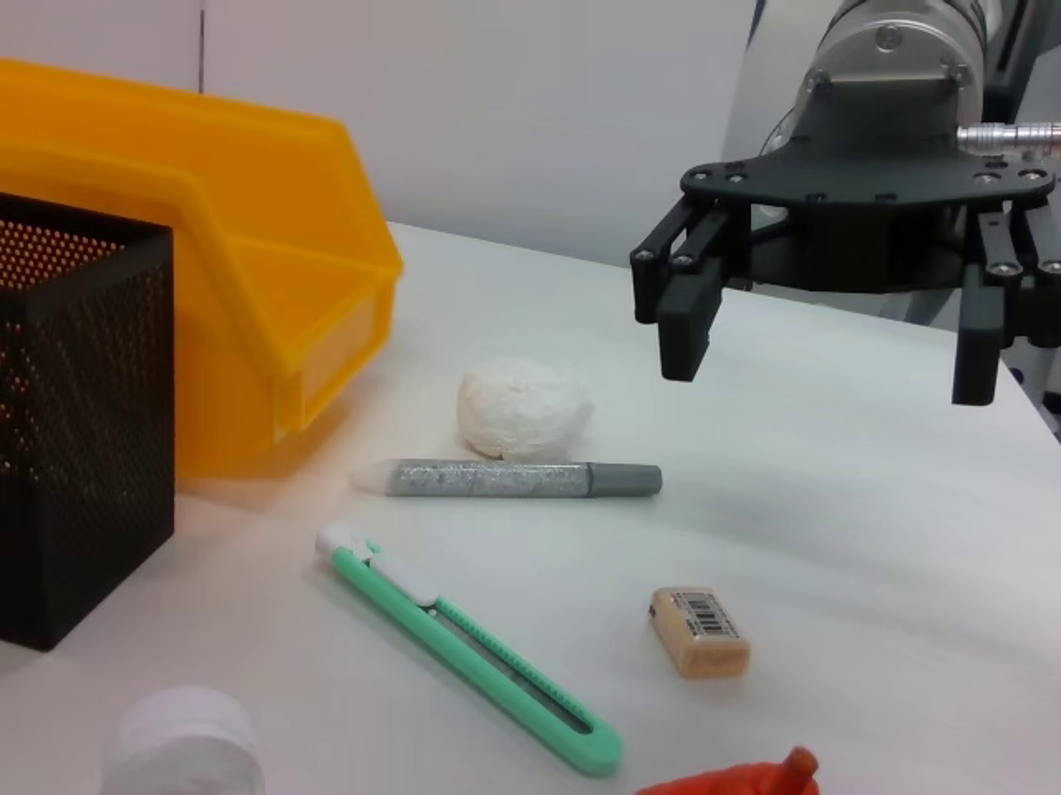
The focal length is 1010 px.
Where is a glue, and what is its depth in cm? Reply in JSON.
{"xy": [516, 477], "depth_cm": 41.2}
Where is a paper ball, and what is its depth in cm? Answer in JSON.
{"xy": [523, 409], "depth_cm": 44.9}
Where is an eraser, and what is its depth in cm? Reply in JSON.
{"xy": [700, 630], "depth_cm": 32.9}
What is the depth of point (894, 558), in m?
0.41
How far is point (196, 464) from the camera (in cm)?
38.6
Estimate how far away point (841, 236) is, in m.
0.27
